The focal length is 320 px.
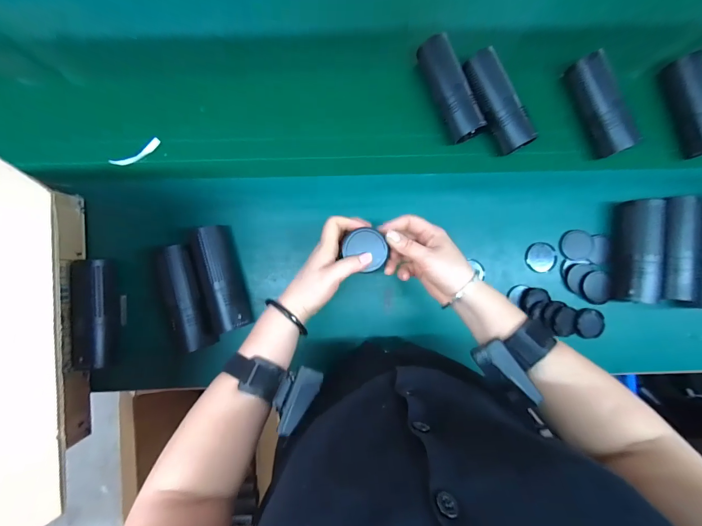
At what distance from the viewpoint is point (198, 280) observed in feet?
1.61

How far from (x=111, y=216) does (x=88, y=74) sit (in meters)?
0.79

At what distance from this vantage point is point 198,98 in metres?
0.70

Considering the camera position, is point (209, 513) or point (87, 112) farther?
point (87, 112)

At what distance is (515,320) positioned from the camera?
33.4 centimetres

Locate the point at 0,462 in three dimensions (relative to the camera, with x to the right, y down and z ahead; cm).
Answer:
(-40.2, 22.9, 36.5)

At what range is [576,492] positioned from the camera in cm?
15.9

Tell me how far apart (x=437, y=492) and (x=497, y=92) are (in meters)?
0.55

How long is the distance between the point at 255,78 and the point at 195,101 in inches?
6.32

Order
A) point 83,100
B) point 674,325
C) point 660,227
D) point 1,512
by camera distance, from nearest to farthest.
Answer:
point 1,512, point 660,227, point 674,325, point 83,100

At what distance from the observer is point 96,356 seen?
1.576ft

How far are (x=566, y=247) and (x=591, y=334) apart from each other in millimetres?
147

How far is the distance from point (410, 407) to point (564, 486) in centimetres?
10.5

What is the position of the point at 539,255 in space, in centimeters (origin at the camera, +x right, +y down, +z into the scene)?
(31.4, -1.2, 53.2)

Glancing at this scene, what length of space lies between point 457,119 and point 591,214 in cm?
29.2

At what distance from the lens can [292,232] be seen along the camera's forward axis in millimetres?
542

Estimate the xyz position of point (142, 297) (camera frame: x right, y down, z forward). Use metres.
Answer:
(-0.347, 0.058, 0.531)

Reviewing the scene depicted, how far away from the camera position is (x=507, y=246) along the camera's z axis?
53.1 centimetres

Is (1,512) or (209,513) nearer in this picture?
(209,513)

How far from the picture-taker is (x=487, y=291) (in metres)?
0.35

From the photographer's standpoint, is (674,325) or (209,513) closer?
(209,513)

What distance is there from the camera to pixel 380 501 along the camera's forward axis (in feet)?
0.53

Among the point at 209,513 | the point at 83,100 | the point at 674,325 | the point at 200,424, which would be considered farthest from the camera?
the point at 83,100
